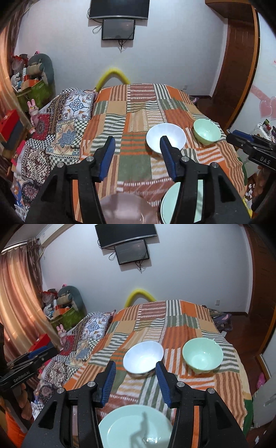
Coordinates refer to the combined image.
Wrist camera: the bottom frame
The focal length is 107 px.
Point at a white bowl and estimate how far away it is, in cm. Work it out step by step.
Pixel: (143, 359)
Edges: (125, 369), (161, 345)
Apparent span = √((161 - 125)² + (369 - 345)²) = 43 px
True span ≈ 14.5 cm
Depth = focal length × true span / apparent span = 107 × 14.5 / 43 = 36.1 cm
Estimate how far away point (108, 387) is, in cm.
8.8
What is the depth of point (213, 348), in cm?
29.3
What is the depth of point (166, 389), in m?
0.081
